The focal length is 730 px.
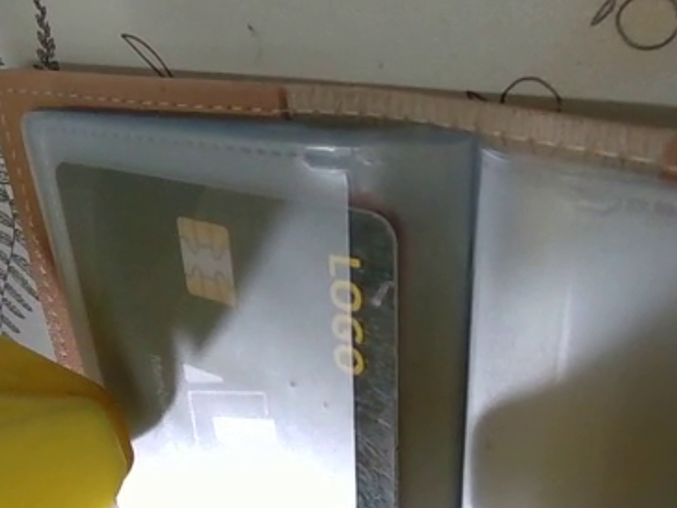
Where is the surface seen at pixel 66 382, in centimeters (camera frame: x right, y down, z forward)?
(-4.3, 2.0, 11.2)

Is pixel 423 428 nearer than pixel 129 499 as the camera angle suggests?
Yes

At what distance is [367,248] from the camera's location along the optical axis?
81mm

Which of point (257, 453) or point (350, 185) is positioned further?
point (257, 453)

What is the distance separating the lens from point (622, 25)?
68 millimetres

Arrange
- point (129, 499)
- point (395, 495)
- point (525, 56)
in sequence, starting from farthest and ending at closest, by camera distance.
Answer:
point (129, 499) → point (395, 495) → point (525, 56)

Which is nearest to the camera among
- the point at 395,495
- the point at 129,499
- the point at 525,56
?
the point at 525,56

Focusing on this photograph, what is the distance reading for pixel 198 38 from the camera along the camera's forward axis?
0.10m

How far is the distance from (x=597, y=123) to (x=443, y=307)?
25 mm

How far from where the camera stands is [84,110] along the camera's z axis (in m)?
0.10

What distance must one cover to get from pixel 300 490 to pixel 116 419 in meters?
0.03

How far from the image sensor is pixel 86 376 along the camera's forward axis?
0.12m

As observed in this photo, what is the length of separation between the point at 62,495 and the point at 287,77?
6.5cm

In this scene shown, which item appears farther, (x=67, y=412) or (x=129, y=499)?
(x=129, y=499)

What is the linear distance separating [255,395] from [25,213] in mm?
63

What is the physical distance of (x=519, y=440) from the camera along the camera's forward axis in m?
0.09

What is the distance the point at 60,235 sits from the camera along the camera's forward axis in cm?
11.1

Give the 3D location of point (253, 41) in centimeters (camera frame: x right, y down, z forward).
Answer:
(-1.1, -2.6, 9.1)

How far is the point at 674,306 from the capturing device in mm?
71

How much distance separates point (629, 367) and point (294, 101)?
0.157 feet

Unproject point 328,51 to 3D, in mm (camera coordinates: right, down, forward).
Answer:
(-1, -23, 85)

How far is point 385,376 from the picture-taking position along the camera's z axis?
87mm
